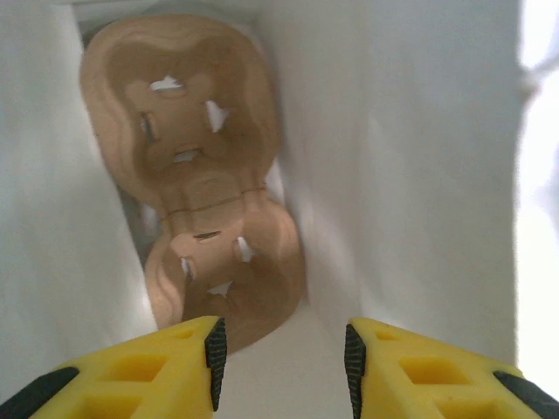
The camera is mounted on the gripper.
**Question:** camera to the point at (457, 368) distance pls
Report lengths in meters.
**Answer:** 0.064

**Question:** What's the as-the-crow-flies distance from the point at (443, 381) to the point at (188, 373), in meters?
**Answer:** 0.050

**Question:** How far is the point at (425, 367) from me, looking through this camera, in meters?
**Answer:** 0.069

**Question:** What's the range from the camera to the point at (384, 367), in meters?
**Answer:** 0.064

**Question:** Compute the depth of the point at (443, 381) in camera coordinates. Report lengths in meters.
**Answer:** 0.068

